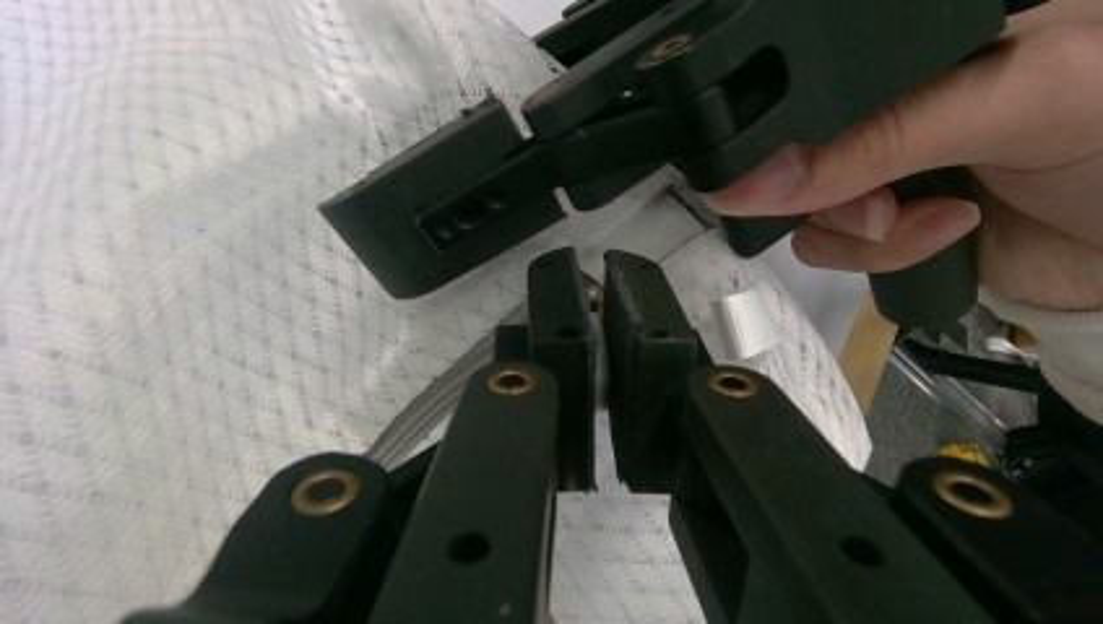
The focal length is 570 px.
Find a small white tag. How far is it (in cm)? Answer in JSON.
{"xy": [747, 318], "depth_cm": 14.0}
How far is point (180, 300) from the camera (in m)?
0.13
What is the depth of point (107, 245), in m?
0.13
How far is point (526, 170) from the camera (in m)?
0.11
